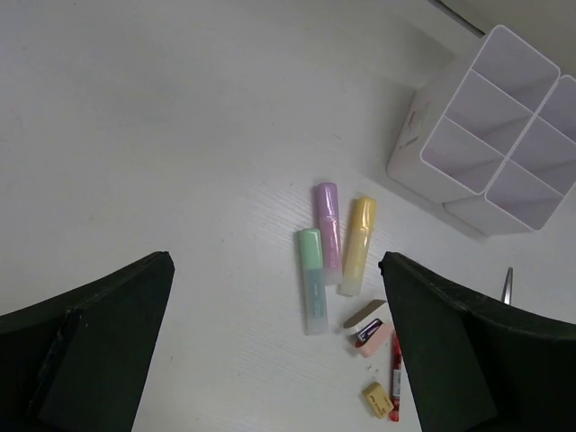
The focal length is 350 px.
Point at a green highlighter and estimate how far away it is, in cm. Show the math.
Location: (311, 292)
Edges: (308, 229), (317, 334)
Apparent size = sqrt((317 - 308)^2 + (334 - 229)^2) = 105 px
Real size ≈ 11.8 cm
Depth = focal length * real size / apparent size = 350 * 11.8 / 105 = 39.3 cm
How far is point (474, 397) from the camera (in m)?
0.077
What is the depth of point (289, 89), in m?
0.429
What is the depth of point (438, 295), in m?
0.095
